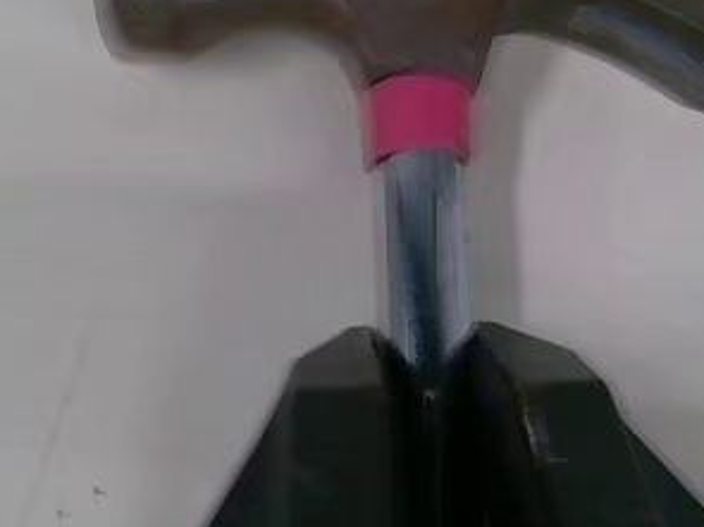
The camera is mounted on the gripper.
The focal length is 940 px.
Which is further off, pixel (306,134) or pixel (328,408)?
=> pixel (306,134)
the depth at pixel (242,246)?
=> 0.107m
Estimate the distance from the camera to pixel (177,411).
=> 0.102m
I'd like the distance from the camera to pixel (454,134).
=> 0.101m
So how far away from us is pixel (664,313) in this picture?
=> 0.105m
Give me the depth of pixel (256,108).
=> 0.110m
